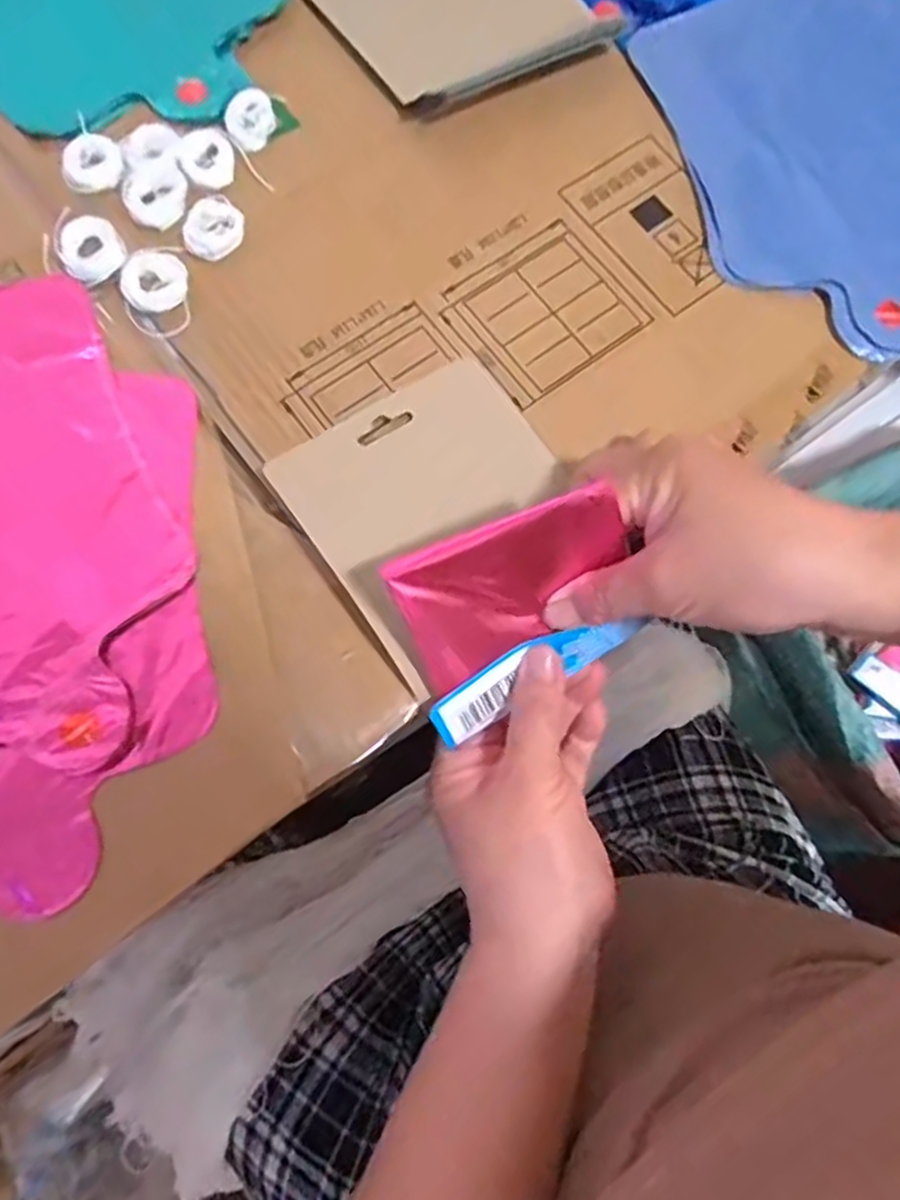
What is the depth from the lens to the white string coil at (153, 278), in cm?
35.2
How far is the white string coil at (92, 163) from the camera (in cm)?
37.4
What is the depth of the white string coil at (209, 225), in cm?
36.3
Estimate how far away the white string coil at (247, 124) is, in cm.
38.7
